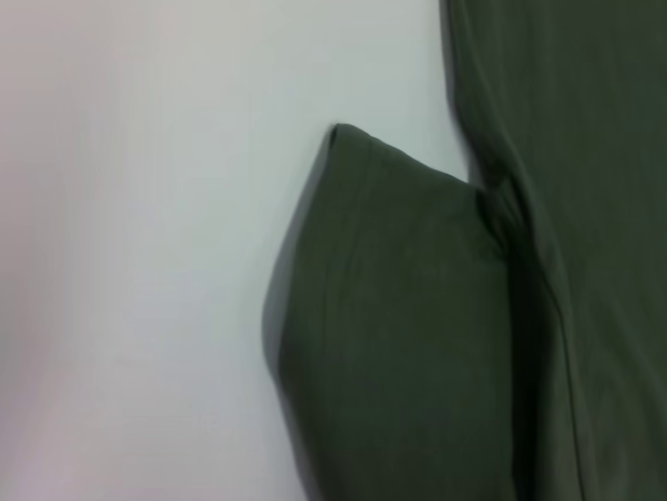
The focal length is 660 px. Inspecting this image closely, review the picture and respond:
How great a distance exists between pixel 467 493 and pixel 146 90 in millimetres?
158

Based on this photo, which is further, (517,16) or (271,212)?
(517,16)

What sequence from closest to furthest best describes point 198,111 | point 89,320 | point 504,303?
point 89,320
point 198,111
point 504,303

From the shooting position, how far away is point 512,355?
237mm

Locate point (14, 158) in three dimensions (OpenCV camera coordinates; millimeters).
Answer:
(-81, -23, 168)

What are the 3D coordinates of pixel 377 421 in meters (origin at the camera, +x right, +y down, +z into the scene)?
(0.013, 0.052, 0.199)

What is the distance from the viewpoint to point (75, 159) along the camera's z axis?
17.6 cm

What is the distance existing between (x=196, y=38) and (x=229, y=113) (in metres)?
0.026

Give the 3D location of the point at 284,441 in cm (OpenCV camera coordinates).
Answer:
(-1.4, 5.3, 18.2)

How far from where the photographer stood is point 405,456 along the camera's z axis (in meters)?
0.200

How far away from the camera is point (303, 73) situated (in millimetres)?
227

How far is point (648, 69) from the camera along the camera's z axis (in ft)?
1.145

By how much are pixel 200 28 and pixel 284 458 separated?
0.134m

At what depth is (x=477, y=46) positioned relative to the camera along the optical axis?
0.279 m

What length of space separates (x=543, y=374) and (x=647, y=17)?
23.8 cm

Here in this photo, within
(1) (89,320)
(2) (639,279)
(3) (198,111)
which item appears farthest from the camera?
(2) (639,279)

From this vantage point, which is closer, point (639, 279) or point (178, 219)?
point (178, 219)

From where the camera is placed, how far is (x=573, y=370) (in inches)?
9.28

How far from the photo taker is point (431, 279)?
0.750ft

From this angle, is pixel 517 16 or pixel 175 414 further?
pixel 517 16

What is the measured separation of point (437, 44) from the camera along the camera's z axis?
0.881 feet

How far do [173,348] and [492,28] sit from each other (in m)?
0.201

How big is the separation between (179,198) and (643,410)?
18.7cm
